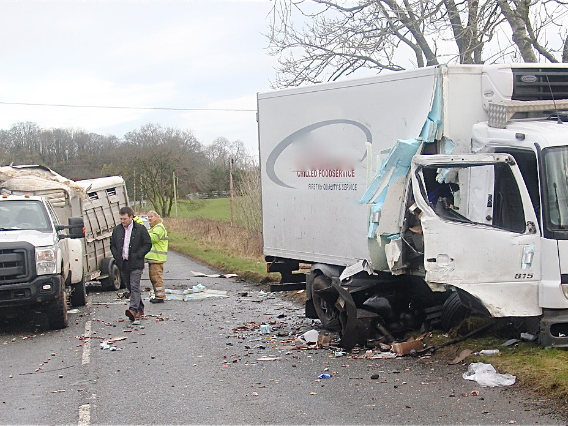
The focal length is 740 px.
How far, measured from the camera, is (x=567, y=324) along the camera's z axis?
729cm

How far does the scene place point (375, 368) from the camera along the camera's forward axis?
26.5 ft

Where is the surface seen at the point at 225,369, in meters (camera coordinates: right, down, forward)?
(-0.65, 1.75, 8.30)

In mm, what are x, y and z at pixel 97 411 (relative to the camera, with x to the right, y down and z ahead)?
(-1682, 1782, 6682)

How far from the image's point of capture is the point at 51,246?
11.4 m

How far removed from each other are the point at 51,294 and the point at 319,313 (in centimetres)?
405

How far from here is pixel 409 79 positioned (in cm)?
856

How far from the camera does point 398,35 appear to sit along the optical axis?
17758mm

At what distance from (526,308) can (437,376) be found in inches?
43.2

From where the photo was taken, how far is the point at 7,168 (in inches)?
667

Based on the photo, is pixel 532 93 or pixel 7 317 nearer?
pixel 532 93

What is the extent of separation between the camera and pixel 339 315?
383 inches

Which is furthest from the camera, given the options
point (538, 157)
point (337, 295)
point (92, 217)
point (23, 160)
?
point (23, 160)

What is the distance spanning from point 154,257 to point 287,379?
7.49 metres

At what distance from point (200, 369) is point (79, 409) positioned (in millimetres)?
1842

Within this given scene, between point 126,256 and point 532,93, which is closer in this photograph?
point 532,93

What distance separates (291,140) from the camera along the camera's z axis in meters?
10.9

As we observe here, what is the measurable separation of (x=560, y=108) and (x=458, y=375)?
3089 mm

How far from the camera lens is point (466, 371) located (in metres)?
7.46

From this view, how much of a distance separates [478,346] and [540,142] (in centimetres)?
241

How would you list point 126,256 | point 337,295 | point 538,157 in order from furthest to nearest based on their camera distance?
point 126,256 → point 337,295 → point 538,157

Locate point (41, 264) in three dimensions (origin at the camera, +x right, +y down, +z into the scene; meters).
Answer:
(-3.66, 0.77, 11.23)

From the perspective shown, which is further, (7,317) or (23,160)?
(23,160)
